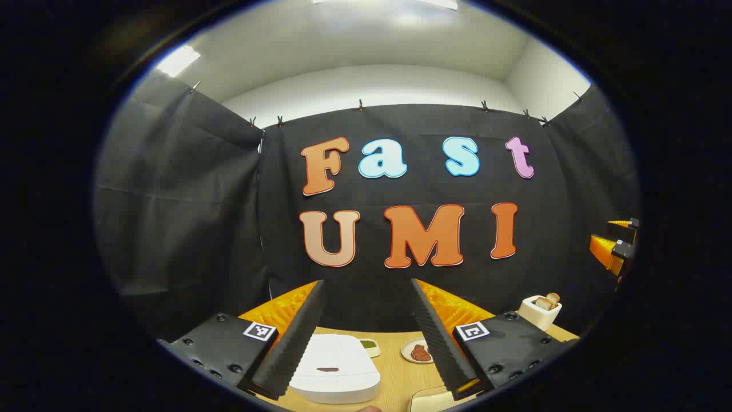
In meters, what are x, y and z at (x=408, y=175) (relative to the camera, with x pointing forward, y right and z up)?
(0.795, 0.195, 0.169)

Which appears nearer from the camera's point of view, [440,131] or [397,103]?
[440,131]

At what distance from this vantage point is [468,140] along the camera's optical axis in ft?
2.42

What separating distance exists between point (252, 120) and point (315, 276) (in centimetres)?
135.4

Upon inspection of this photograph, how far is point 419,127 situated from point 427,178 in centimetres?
32.3

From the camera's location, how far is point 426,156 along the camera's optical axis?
0.78m

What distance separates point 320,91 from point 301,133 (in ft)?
2.42

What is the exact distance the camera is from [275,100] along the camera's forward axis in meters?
1.34

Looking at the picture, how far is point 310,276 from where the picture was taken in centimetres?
88.7

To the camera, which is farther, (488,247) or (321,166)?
(321,166)

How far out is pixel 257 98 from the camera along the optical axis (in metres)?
1.37

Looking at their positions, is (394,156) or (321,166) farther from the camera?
(321,166)

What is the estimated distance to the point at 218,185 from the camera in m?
0.68

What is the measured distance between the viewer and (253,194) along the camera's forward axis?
941 millimetres

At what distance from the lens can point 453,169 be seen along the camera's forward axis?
739mm

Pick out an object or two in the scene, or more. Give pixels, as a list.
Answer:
- white toaster [540, 312]
- rice cooker [334, 369]
- wooden table [394, 366]

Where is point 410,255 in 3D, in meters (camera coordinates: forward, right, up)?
(0.741, 0.195, -0.225)

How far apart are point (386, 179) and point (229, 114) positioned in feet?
3.36
